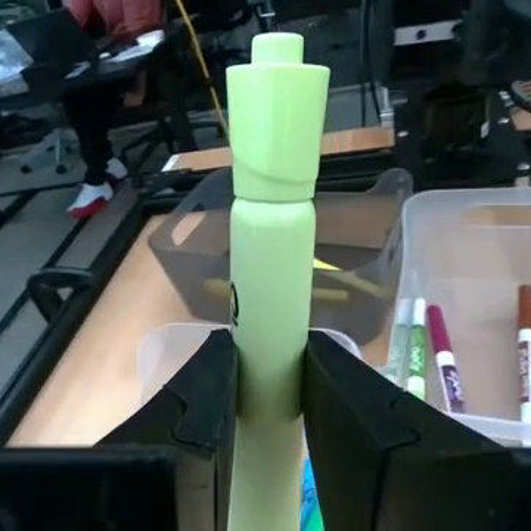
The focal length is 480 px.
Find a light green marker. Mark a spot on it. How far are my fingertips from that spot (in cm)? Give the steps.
Where the fingertips would meet: at (271, 353), depth ≈ 11.0 cm
Light green marker: at (276, 87), depth ≈ 8.1 cm
Forward = object depth - fingertip depth = 8.1 - 11.0 = -2.9 cm
Right of the fingertips ≈ -0.2 cm
Down from the fingertips ≈ -5.0 cm
Distance = √(forward² + right² + down²) = √((-2.9)² + (-0.2)² + (-5.0)²) = 5.8 cm
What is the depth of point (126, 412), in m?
0.369
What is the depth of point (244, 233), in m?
0.091
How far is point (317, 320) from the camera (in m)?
0.355
